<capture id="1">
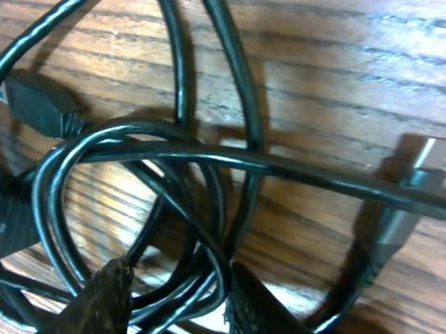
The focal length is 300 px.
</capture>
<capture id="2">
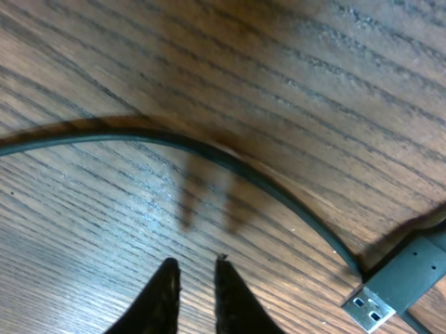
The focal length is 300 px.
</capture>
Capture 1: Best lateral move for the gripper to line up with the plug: left.
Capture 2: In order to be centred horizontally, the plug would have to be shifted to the left.
